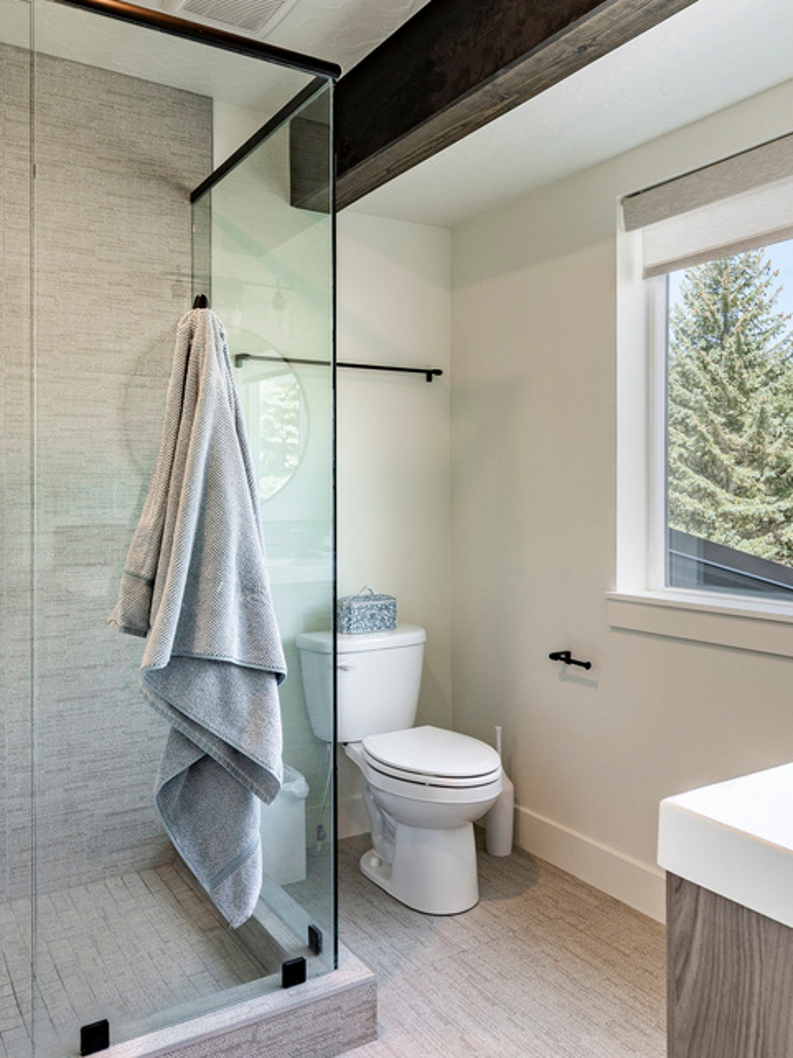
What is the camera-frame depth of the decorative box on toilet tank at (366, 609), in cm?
282.2
